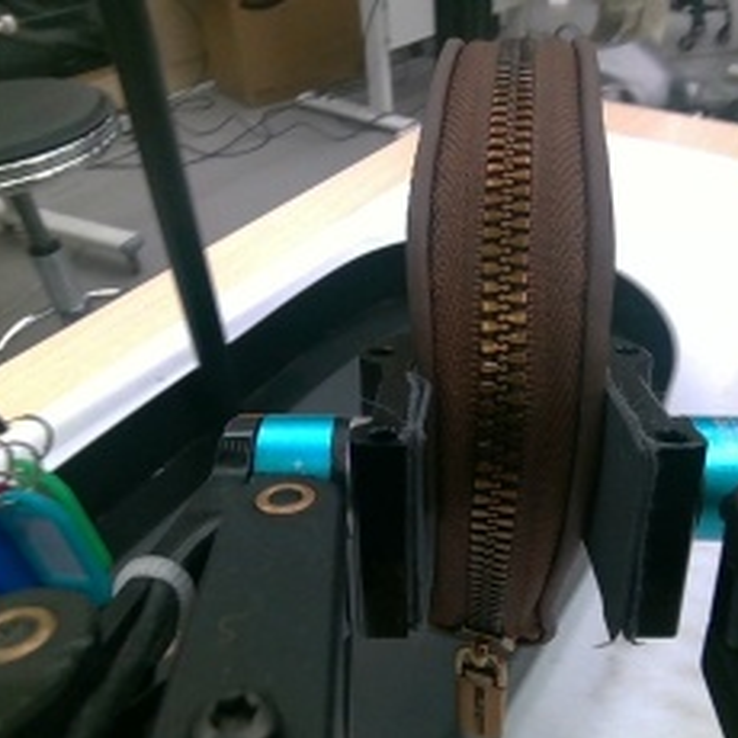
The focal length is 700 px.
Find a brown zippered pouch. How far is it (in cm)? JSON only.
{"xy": [508, 206], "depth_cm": 8.7}
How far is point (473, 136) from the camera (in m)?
0.090
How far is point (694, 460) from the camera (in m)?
0.076
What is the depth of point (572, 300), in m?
0.087
